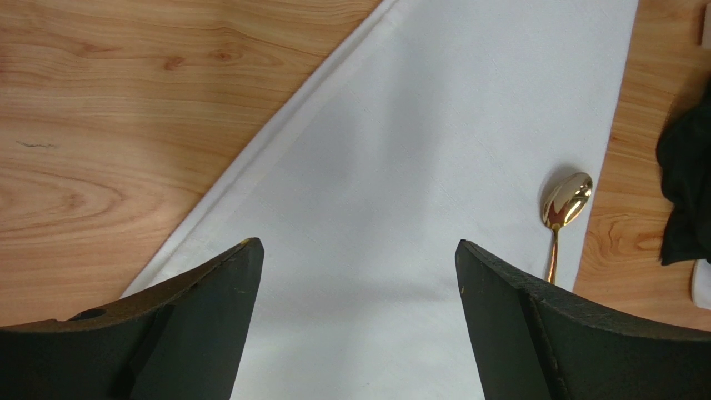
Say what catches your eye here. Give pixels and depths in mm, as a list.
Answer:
- spoon (565, 200): 259 mm

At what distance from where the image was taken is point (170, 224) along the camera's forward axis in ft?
0.591

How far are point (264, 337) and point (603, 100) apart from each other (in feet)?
0.923

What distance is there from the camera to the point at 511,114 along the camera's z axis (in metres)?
0.233

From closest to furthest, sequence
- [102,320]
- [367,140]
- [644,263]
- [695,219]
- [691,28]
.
[102,320]
[367,140]
[691,28]
[695,219]
[644,263]

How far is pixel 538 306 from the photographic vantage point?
8.3cm

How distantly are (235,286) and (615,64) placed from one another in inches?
11.25

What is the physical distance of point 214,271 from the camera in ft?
0.345

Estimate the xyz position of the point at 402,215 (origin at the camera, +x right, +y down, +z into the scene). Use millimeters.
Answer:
(26, 8, 225)

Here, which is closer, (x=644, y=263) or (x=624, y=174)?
(x=624, y=174)

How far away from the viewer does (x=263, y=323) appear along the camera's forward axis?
0.212 metres

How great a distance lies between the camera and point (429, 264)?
242 millimetres

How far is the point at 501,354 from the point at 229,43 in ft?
0.553

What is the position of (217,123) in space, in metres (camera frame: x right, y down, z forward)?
(-0.070, -0.039, 0.175)

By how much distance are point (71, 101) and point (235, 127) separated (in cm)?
6.7

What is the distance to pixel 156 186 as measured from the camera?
17.3 cm

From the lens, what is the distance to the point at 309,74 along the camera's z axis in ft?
0.604

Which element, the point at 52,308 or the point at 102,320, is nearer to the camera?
the point at 102,320
